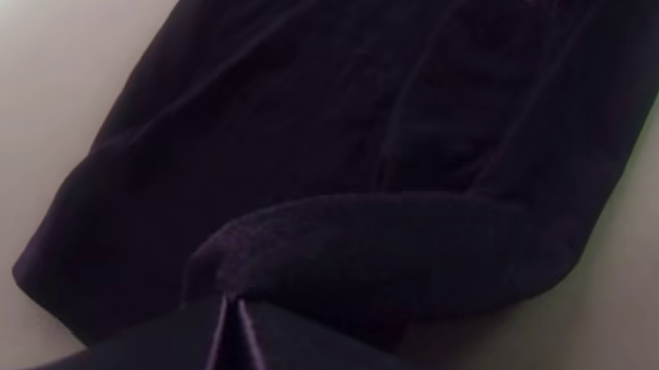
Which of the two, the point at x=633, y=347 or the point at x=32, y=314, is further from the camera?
point at x=32, y=314
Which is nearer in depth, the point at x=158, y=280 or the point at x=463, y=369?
point at x=463, y=369
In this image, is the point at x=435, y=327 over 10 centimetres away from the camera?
Yes.
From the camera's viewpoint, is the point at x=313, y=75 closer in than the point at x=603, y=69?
No.
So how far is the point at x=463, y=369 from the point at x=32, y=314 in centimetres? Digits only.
30.0
